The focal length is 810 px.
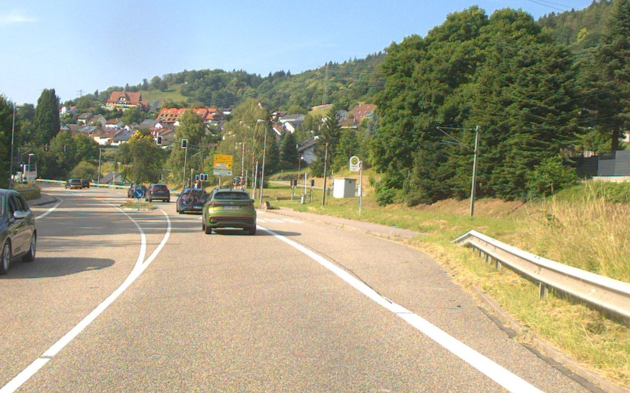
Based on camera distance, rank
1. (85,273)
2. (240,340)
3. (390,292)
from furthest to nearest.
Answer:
1. (85,273)
2. (390,292)
3. (240,340)

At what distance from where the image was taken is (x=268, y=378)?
260 inches

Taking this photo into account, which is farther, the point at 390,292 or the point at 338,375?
the point at 390,292

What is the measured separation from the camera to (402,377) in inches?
265

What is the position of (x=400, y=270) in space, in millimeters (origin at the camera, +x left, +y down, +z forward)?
(-1698, 1401, 16267)

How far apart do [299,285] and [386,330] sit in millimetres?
4271

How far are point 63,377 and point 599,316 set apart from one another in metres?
5.49

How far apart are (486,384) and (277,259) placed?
461 inches

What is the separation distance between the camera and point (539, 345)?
8337mm

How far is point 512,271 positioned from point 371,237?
533 inches

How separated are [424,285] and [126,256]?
741 centimetres

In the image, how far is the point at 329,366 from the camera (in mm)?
7186

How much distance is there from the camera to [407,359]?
24.7ft

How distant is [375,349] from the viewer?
8009mm

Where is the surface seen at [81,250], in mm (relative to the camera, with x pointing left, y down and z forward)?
(5675, 1254, 19425)

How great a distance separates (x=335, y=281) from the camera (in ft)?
46.1

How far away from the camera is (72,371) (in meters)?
6.83

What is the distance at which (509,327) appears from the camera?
9426mm

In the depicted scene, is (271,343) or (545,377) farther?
(271,343)

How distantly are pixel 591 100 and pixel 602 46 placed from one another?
15.4 ft

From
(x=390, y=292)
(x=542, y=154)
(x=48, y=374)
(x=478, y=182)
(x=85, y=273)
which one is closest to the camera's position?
(x=48, y=374)

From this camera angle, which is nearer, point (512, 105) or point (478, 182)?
point (512, 105)

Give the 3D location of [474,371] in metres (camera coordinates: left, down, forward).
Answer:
(-1.38, 1.45, 7.11)
